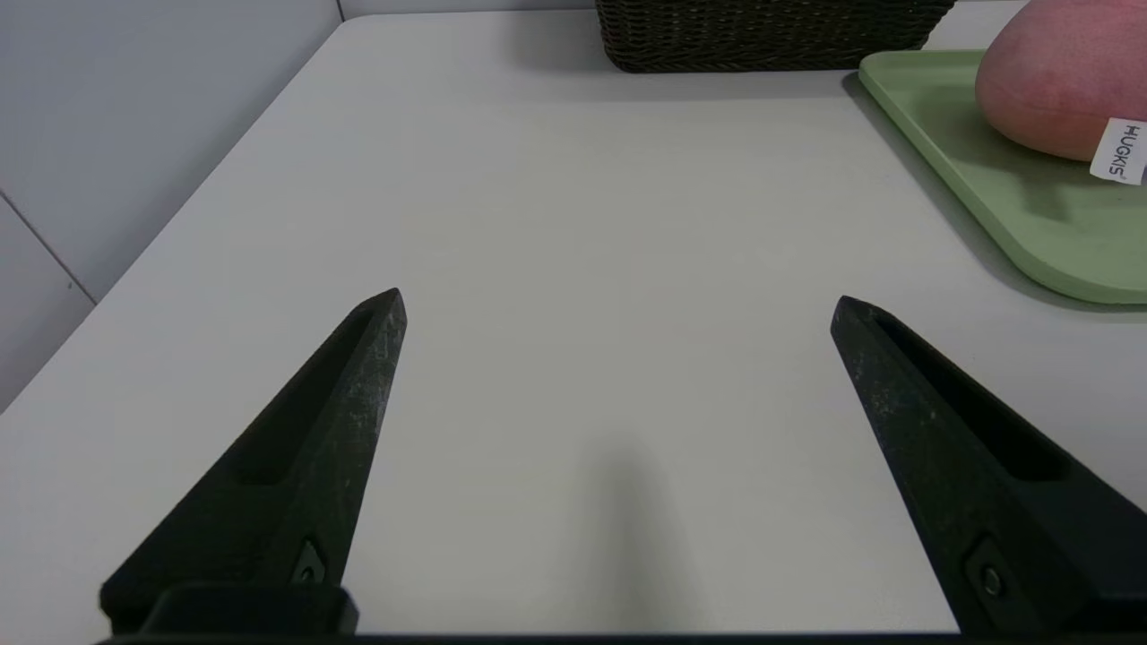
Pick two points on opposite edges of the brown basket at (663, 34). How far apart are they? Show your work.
True size ~ 23.8 cm
Edges: (602, 36), (927, 36)
Size in the image = 927 - 602 = 325 px
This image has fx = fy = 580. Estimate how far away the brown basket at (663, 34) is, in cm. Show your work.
Depth = focal length * true size / size in the image = 580 * 23.8 / 325 = 42.5 cm
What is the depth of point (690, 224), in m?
0.298
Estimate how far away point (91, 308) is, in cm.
27.5
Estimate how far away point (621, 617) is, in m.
0.164
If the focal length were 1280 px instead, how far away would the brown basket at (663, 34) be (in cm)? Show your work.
Depth = focal length * true size / size in the image = 1280 * 23.8 / 325 = 93.7 cm
